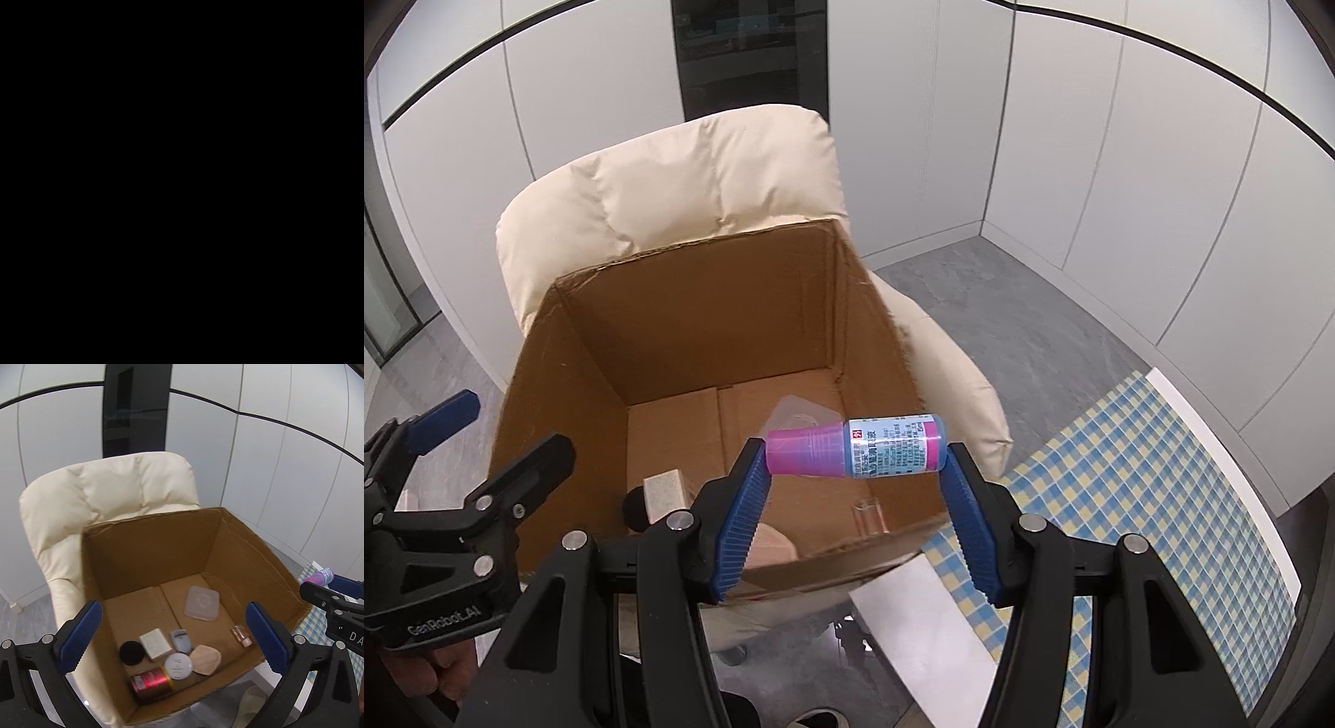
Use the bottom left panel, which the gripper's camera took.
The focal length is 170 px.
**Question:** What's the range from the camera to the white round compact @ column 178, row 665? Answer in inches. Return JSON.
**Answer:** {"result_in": 10.7}

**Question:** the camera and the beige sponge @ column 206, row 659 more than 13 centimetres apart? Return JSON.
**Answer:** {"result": true}

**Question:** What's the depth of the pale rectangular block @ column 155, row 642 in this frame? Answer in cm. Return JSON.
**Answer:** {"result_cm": 27.9}

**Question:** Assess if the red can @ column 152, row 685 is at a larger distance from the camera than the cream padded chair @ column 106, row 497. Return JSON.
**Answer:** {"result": false}

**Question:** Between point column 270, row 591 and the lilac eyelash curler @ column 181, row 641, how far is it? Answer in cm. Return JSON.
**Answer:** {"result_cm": 21.0}

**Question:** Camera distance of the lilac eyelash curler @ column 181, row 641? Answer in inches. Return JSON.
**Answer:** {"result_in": 12.7}

